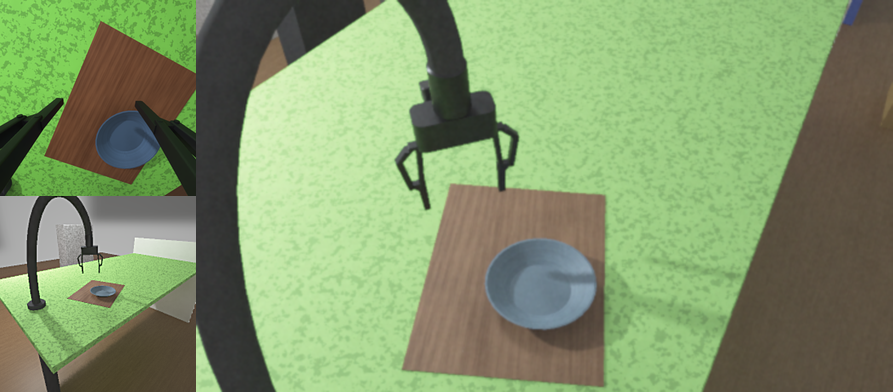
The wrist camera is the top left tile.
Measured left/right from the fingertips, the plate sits 0.07 meters to the right.
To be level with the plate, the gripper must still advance 0.08 meters.
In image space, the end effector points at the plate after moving down.
